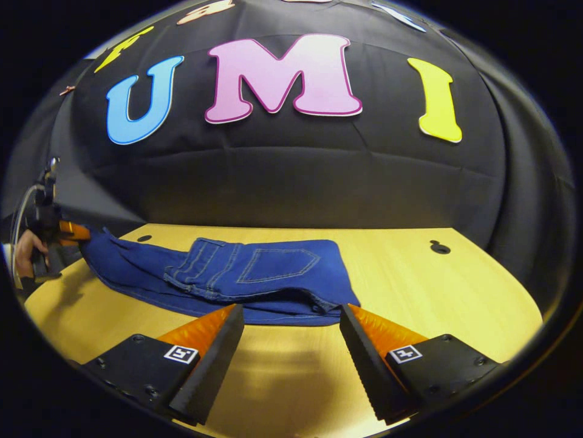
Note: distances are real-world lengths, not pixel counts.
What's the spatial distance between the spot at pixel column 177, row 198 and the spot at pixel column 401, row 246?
about 24.9 inches
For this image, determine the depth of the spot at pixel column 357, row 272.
about 12.9 inches
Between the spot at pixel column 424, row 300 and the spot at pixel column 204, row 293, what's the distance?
about 13.6 inches
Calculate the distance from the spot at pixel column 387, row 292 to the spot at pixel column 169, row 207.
about 25.2 inches
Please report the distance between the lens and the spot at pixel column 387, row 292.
about 10.4 inches
